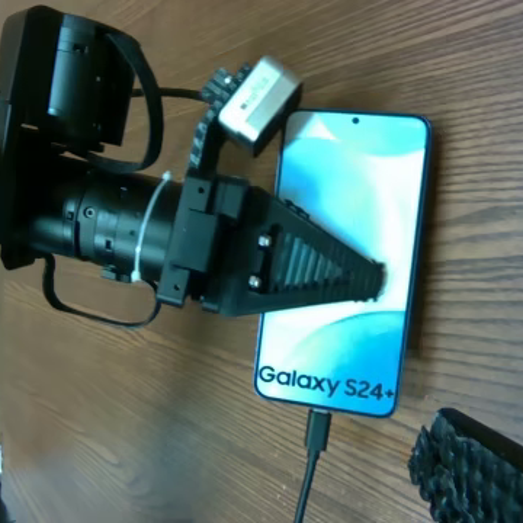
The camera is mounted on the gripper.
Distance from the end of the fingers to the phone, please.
Roughly 191 mm
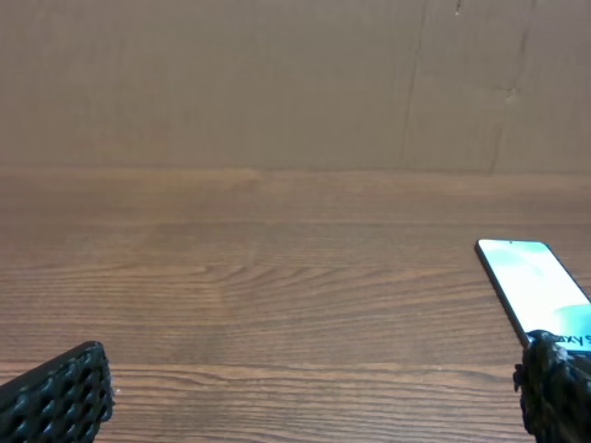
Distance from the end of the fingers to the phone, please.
Roughly 334 mm
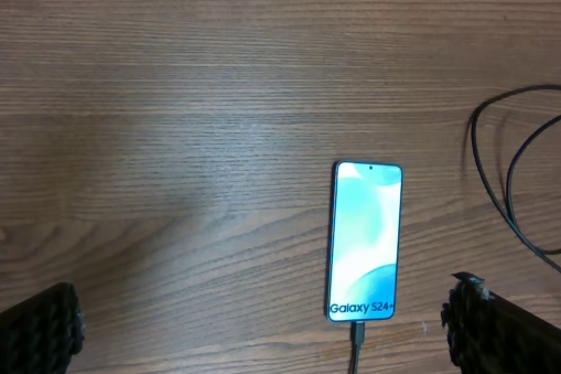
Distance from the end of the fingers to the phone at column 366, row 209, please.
Roughly 282 mm
